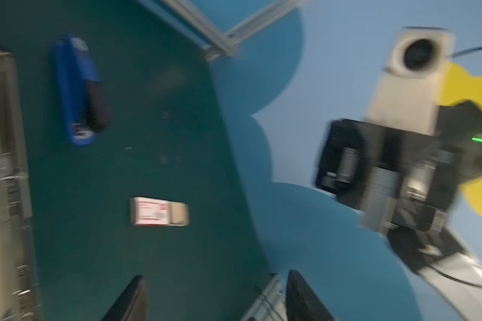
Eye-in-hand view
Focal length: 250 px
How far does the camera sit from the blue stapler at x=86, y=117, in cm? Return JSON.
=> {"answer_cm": 32.7}
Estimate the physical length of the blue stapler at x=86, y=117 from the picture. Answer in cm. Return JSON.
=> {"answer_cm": 14.2}
